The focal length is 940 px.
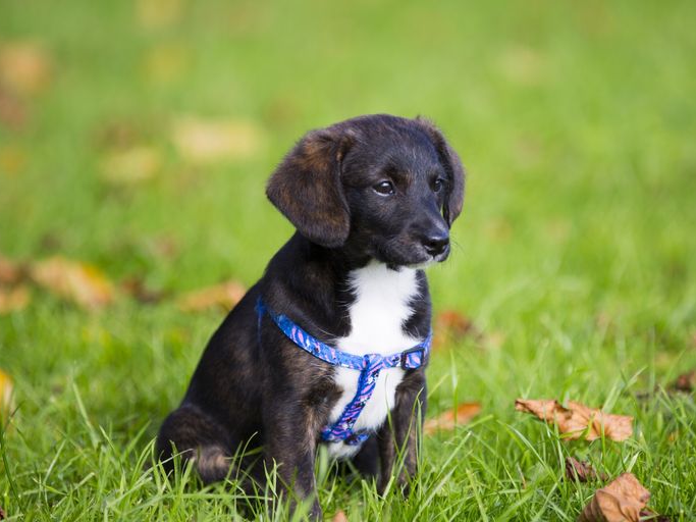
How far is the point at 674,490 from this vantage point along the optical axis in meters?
2.75

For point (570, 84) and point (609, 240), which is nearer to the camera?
point (609, 240)

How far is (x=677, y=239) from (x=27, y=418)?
3.85 metres

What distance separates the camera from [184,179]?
23.4 ft

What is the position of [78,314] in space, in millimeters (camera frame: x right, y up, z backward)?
(-1403, -280, -5004)

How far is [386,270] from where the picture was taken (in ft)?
9.93

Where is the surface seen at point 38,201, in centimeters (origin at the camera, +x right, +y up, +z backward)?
(-217, 42, -673)

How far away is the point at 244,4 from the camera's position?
10787 millimetres

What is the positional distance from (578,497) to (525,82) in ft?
20.3

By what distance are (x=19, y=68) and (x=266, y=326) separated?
7.01m

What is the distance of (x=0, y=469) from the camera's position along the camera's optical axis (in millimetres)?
3277

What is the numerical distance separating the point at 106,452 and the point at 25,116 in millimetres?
6019

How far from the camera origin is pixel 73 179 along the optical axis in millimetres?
7099

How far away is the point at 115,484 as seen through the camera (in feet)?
10.0

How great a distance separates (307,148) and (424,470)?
3.73 ft

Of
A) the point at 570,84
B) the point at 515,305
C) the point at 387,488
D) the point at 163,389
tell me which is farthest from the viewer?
the point at 570,84

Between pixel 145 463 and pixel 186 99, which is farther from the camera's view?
pixel 186 99

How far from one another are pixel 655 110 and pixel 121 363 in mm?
5089

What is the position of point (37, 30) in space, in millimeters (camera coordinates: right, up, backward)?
(-3271, 2435, -10124)

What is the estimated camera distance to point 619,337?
4.42 m

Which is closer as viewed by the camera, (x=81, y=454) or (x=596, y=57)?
(x=81, y=454)

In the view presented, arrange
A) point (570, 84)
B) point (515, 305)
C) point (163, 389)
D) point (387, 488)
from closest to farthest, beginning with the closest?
point (387, 488)
point (163, 389)
point (515, 305)
point (570, 84)

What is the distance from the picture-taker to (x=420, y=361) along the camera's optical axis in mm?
3011
